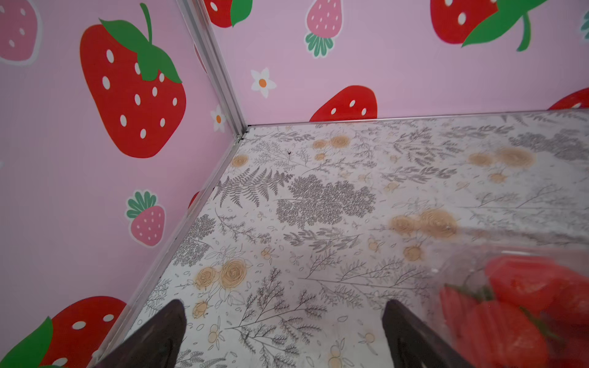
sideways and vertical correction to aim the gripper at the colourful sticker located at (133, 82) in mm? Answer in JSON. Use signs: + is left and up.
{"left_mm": 239, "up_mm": 85}
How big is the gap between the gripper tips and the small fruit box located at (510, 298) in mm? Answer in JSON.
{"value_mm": 170}
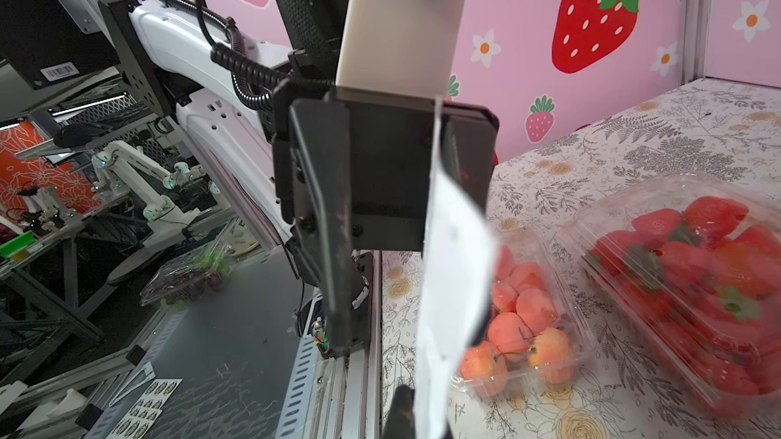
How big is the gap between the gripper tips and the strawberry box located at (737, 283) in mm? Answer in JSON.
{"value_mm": 294}
